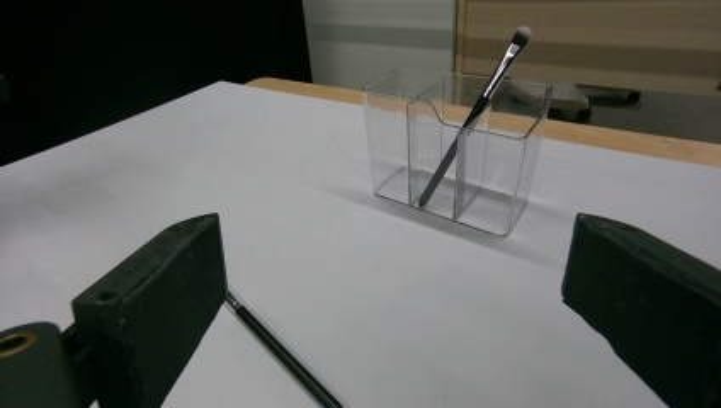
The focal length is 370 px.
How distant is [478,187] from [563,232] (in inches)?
3.10

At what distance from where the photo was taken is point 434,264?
0.27 metres

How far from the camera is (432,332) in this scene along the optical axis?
22.2cm

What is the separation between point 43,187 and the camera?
1.369 ft

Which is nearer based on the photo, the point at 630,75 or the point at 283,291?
the point at 283,291

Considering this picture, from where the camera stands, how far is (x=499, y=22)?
1.32m

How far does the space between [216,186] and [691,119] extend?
2.08 metres

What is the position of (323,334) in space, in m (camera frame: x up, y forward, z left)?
(-0.080, 0.228, 0.022)

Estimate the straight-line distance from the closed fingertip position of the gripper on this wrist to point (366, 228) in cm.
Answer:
19.4

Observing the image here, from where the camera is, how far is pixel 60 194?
1.320ft

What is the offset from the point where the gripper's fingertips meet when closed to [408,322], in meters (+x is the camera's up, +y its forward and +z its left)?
(-0.065, 0.117, -0.022)

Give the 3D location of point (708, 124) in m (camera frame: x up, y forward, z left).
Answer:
(0.345, 1.579, -1.504)

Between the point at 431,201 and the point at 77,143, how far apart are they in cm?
50.5

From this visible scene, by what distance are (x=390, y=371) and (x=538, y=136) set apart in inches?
7.23

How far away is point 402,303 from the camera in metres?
0.24

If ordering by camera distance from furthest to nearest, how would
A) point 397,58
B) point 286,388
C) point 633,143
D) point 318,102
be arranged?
point 397,58
point 318,102
point 633,143
point 286,388

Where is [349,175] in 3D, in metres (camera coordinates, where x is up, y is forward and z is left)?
(0.030, 0.377, 0.010)

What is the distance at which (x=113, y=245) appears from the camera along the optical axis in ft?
1.05

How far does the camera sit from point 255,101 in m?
0.59

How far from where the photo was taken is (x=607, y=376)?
7.52 inches

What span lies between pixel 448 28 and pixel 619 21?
1.815ft

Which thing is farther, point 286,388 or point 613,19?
point 613,19

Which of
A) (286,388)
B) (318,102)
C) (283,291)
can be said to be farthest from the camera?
(318,102)

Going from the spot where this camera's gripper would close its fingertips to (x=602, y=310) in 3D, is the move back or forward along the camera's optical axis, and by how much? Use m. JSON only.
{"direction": "back", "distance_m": 0.030}

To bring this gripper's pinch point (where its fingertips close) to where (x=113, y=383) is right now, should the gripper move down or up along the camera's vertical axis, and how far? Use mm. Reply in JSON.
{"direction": "down", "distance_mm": 20}

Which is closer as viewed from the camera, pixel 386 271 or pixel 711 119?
pixel 386 271

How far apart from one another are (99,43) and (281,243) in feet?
3.61
